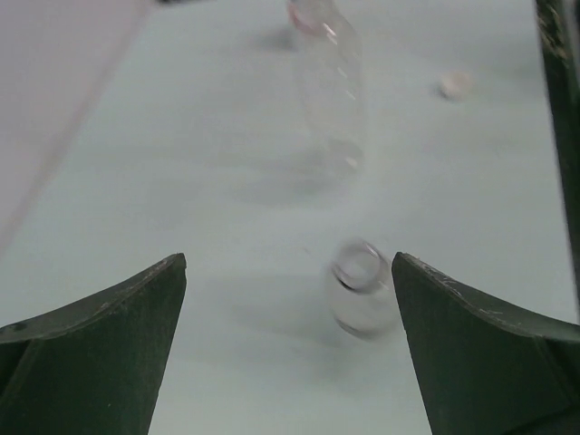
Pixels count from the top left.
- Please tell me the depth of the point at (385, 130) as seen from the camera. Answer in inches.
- 17.3 in
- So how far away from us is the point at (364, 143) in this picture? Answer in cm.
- 43.7 cm
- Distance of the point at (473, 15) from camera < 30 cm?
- nope
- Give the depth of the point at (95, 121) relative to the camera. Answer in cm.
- 60.2 cm
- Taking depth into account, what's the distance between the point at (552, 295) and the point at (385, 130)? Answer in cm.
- 24.8 cm
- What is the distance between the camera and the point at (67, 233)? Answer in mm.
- 491 mm
